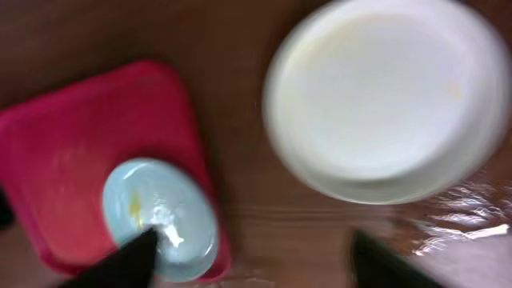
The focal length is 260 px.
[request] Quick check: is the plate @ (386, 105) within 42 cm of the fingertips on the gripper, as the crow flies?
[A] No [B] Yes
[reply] B
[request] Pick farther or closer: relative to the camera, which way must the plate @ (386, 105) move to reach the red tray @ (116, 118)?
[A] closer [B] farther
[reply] B
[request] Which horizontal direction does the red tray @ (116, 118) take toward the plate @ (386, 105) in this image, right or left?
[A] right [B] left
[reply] A
